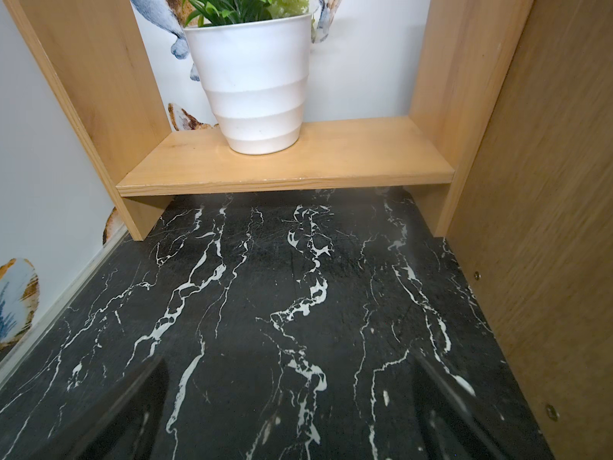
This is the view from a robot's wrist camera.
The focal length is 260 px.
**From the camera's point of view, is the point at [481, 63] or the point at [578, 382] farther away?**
point at [481, 63]

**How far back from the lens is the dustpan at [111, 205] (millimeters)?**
not in this picture

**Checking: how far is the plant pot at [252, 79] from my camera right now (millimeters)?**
232

